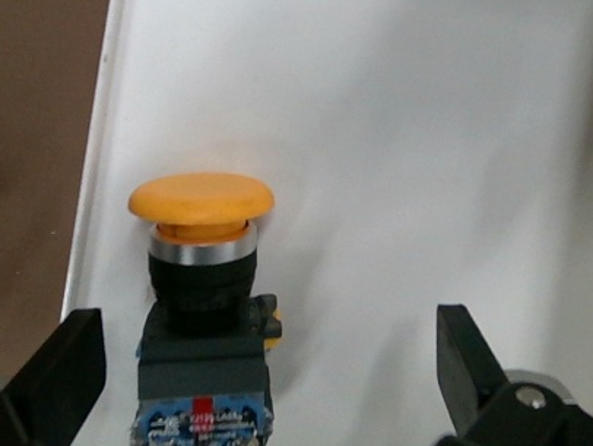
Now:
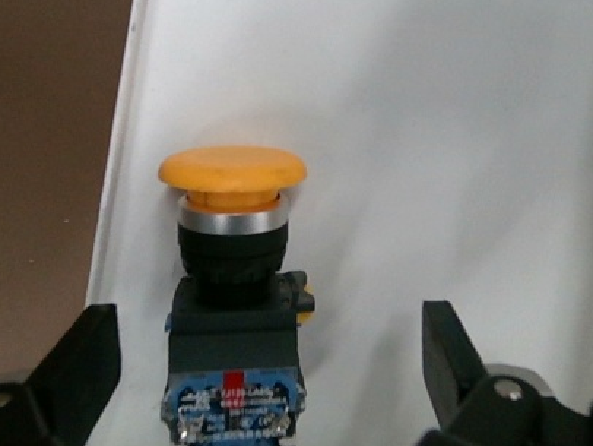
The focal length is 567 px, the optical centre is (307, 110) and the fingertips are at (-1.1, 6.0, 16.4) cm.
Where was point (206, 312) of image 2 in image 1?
[175, 339]
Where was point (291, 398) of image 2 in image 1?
[259, 422]
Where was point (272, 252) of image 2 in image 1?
[240, 280]
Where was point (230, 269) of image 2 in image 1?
[198, 298]
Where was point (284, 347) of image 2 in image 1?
[251, 372]
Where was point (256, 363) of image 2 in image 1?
[224, 388]
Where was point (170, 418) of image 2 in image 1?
[139, 444]
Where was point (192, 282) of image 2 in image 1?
[162, 309]
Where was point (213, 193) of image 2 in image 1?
[181, 225]
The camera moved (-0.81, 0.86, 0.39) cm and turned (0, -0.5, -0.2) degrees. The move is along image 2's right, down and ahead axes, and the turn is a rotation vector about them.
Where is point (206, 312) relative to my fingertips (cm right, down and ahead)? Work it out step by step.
Same point in image 1: (175, 339)
Lens distortion: small
With the camera's turn undone = (175, 339) rotated by (0, 0.5, 0.2) degrees = (179, 338)
Parallax in x = 179 − 206 = -27 px
Pixels from centre = 179 − 307 = -128 px
Depth = (focal length × move right − pixels from centre × move ahead) / parallax = (567 × (-0.81) − (-128) × 0.39) / (-27) = (-459.27 − (-49.92)) / (-27) = -409.35 / (-27) = 15.2 cm
Right of the camera = (x − centre x) × depth / focal length = (206 − 307) × 15.2 / 567 = -2.7 cm
Down from the camera = (y − centre y) × depth / focal length = (312 − 110) × 15.2 / 567 = 5.4 cm
Offset = (right, down, depth) − fingertips = (-2.7, 5.4, 15.2) − (-1.1, 6.0, 16.4) = (-1.6, -0.6, -1.2) cm
Between the fingers? yes
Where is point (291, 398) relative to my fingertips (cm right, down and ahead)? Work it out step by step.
Same point in image 1: (259, 422)
Lens distortion: small
With the camera's turn undone = (259, 422) rotated by (0, 0.5, 0.2) degrees = (263, 422)
Parallax in x = 263 − 291 = -28 px
Pixels from centre = 263 − 307 = -44 px
Depth = (focal length × move right − pixels from centre × move ahead) / parallax = (567 × (-0.81) − (-44) × 0.39) / (-28) = (-459.27 − (-17.16)) / (-28) = -442.11 / (-28) = 15.8 cm
Right of the camera = (x − centre x) × depth / focal length = (291 − 307) × 15.8 / 567 = -0.4 cm
Down from the camera = (y − centre y) × depth / focal length = (398 − 110) × 15.8 / 567 = 8.0 cm
Offset = (right, down, depth) − fingertips = (-0.4, 8.0, 15.8) − (-1.1, 6.0, 16.4) = (0.7, 2.0, -0.6) cm
Between the fingers? no
